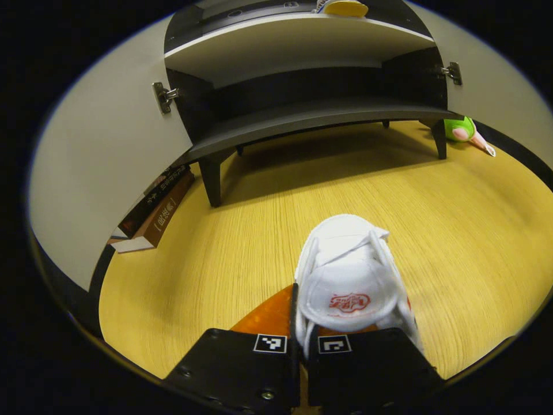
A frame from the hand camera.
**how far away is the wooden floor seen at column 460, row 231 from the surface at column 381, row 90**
Close to 19 inches.

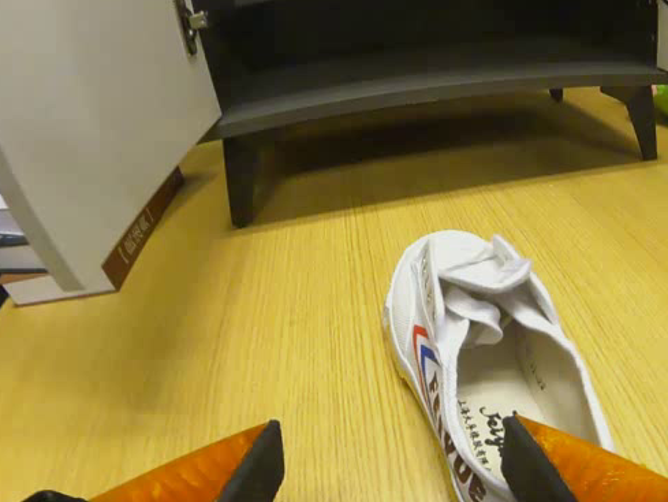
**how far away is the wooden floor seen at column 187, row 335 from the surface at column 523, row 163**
Close to 16 inches.

